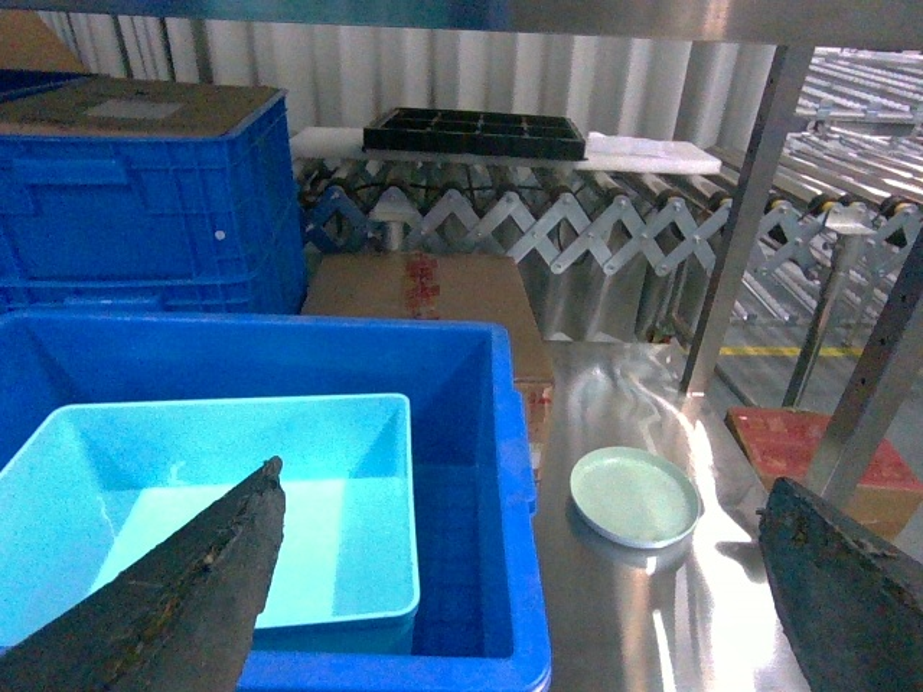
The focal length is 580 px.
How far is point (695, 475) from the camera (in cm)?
90.8
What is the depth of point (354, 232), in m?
1.155
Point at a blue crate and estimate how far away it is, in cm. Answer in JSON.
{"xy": [183, 222], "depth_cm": 64.7}
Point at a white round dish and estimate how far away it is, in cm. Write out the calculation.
Position in the image: (632, 496)
Edge pixels: (574, 467), (694, 527)
Size in pixels = √((694 − 574)² + (527 − 467)²) = 134 px
Physical size ≈ 18.8 cm
Distance = focal length × physical size / size in pixels = 580 × 18.8 / 134 = 81.4 cm
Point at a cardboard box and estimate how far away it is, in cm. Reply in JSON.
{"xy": [411, 287], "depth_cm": 102.1}
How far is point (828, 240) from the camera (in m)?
1.234
